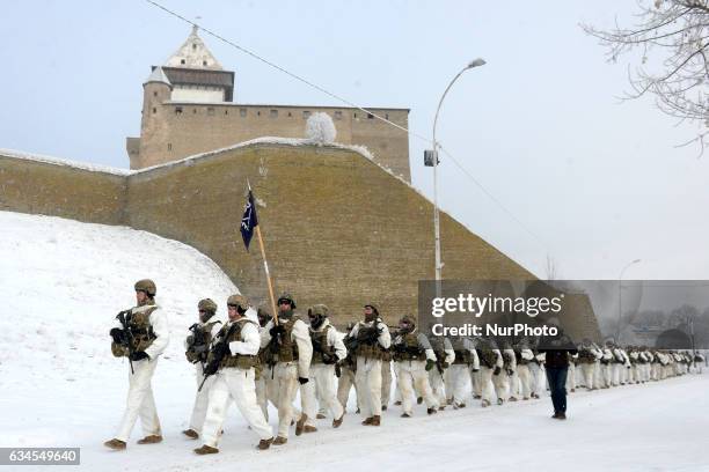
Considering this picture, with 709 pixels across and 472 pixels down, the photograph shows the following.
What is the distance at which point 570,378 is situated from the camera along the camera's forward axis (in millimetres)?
20453

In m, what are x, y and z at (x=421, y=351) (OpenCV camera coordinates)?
(1.31, 2.27, 13.18)

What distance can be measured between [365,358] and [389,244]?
21.3 metres

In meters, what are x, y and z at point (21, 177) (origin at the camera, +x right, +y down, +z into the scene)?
(-17.01, -2.99, 34.22)

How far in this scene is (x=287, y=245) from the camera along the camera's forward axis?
104 feet

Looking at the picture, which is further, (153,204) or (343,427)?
(153,204)

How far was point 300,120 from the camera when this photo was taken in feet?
212

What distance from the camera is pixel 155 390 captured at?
15117 millimetres

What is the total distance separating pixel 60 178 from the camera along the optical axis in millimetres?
35750

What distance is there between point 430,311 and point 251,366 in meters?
24.2

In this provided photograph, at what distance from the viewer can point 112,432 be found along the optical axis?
9.90 m

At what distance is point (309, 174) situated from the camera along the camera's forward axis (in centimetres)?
3391

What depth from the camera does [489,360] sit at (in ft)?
50.1

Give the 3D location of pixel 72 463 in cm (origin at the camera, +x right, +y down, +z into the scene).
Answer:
(-326, 263, 773)

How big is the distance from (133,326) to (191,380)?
29.1 feet

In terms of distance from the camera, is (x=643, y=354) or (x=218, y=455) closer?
(x=218, y=455)

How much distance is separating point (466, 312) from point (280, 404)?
78.6ft

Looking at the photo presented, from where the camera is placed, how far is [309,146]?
34.7m

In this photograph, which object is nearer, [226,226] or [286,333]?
[286,333]

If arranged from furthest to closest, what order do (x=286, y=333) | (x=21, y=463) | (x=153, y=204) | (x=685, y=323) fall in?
(x=685, y=323), (x=153, y=204), (x=286, y=333), (x=21, y=463)

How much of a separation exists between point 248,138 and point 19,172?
99.7ft

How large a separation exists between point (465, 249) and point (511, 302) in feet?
11.8

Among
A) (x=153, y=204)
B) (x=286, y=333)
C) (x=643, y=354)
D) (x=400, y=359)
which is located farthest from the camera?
(x=153, y=204)
